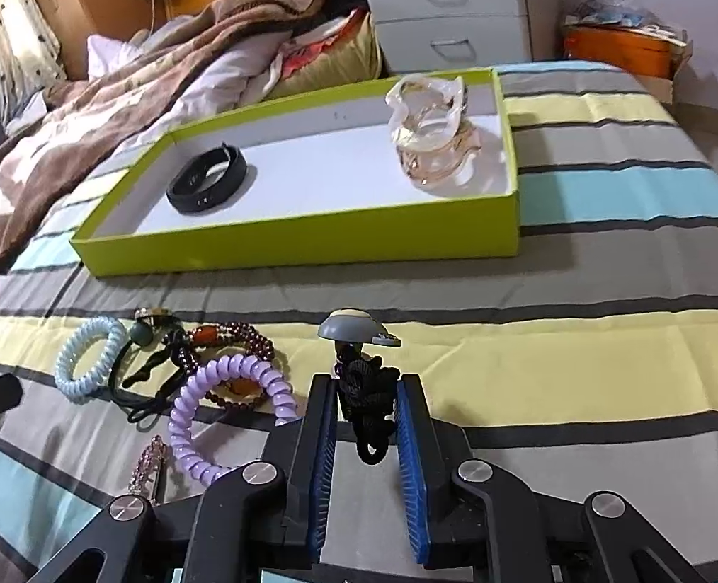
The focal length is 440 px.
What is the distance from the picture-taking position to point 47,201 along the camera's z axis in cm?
57.5

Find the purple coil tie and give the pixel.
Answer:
(223,406)

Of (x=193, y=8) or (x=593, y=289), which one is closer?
(x=593, y=289)

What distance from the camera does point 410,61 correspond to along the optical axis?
0.976 m

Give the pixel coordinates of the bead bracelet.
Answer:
[230, 335]

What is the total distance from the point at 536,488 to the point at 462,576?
0.117 feet

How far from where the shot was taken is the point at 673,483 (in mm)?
101

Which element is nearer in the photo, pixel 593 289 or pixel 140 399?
pixel 593 289

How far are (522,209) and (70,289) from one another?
307 mm

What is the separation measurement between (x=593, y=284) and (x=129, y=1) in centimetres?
244.0

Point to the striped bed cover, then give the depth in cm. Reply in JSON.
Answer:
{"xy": [612, 356], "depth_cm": 13.9}

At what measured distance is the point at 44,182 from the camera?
0.639 m

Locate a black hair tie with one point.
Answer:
(368, 406)

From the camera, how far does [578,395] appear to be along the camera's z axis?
13.4 centimetres

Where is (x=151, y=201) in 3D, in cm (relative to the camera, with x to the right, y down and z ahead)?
(-16.9, -7.2, 32.1)

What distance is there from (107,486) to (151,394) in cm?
5.0

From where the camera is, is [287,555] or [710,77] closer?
[287,555]

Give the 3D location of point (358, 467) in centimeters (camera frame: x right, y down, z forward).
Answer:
(0.0, 6.0, 14.0)

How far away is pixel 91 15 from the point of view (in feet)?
5.002

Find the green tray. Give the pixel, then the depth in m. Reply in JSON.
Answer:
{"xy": [294, 239], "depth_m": 0.202}

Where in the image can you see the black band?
[207,179]

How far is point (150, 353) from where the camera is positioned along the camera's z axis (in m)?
0.205

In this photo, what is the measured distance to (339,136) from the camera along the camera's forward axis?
0.307 metres
